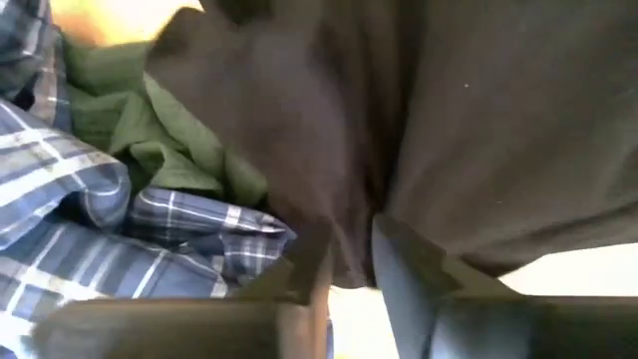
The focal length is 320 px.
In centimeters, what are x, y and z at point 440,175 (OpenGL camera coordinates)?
(6.3, 0.3, -16.8)

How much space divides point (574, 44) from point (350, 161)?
0.111 meters

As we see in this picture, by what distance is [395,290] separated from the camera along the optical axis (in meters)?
0.086

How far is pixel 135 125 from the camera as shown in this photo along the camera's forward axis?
0.529 ft

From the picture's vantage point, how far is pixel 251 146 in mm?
166

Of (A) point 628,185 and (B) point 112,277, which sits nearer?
(B) point 112,277

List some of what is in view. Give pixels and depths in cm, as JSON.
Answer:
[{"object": "dark olive-green garment", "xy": [170, 150], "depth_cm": 15.4}]

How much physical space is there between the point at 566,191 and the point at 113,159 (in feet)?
0.681

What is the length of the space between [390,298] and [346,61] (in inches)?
4.43

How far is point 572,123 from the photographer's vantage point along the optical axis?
0.498ft

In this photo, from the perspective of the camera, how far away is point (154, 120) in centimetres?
16.4

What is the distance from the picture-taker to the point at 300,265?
0.227 feet

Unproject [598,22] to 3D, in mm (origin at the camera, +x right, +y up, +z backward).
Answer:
(116, 65, -132)

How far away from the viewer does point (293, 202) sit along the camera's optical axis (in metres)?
0.170

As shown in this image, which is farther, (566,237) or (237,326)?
(566,237)

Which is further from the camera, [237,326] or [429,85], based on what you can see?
[429,85]

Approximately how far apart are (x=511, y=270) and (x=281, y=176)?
0.150 m

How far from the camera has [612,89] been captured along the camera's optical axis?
0.141m
